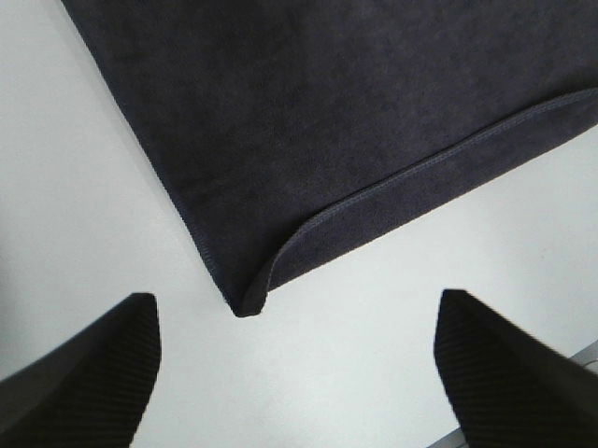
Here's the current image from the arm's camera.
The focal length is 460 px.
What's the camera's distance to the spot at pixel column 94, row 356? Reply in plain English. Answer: Estimated at 8.6 cm.
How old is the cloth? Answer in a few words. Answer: Can't tell from the photo
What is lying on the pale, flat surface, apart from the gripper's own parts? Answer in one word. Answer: Cloth
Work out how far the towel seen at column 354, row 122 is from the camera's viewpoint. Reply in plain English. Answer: It's roughly 29.1 cm from the lens.
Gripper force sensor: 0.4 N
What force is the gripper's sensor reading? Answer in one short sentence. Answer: The gripper force sensor reads 0.4 N.
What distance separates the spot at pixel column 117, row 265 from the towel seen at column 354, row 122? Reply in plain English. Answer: That's roughly 17.4 cm.
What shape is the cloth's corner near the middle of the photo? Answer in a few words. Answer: Pointed, slightly rounded tip
